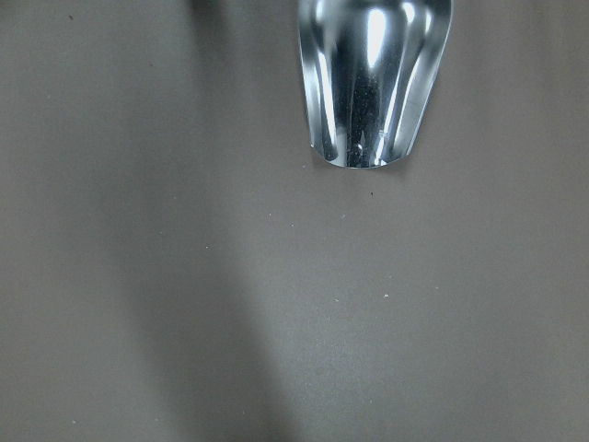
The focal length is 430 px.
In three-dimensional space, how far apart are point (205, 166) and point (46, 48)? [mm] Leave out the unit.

141

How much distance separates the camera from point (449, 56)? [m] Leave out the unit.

0.308

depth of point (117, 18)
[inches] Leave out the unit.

11.9

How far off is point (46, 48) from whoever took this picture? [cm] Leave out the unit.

30.5

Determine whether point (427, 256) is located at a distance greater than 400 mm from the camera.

No

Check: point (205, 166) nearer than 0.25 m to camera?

No

